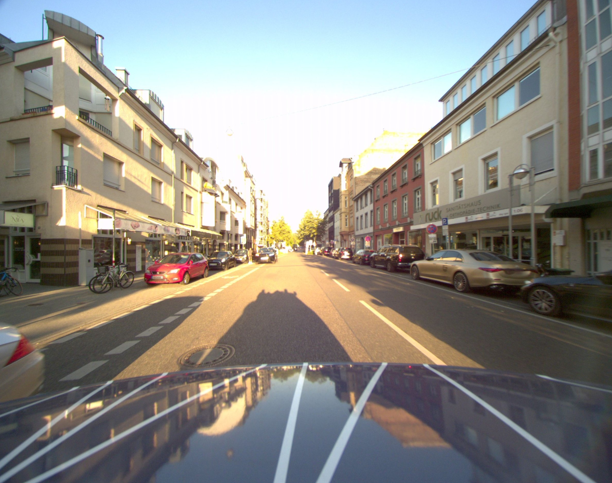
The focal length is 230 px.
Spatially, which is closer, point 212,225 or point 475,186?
point 475,186

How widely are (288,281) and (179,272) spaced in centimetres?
483

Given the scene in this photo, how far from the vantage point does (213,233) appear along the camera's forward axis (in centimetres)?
2575

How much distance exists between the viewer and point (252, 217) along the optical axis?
163 feet

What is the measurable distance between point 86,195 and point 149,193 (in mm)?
4748

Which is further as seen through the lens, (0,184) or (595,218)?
(0,184)

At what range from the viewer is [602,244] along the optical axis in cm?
780

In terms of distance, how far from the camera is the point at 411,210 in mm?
20594

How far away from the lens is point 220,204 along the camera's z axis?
101 feet

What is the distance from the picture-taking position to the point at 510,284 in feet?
22.3

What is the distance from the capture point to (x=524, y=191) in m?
10.4

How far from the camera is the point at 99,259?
12.4 meters

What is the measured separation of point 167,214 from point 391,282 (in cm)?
1661

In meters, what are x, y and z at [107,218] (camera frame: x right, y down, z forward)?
(-8.96, -1.02, 10.60)

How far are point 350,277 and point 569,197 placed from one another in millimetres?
8909

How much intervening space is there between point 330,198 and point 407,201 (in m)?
46.9

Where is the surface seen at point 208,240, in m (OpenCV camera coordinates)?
(-11.12, -0.09, 26.81)

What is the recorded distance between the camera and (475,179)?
13.3 metres

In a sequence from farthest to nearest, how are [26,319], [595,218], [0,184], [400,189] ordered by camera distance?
[400,189] → [0,184] → [595,218] → [26,319]

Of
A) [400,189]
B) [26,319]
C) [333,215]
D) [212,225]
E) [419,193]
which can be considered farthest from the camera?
[333,215]

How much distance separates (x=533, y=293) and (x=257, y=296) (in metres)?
7.54

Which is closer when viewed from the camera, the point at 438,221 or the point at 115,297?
the point at 115,297

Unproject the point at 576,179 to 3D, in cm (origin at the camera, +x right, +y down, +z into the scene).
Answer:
(975, -221, 843)
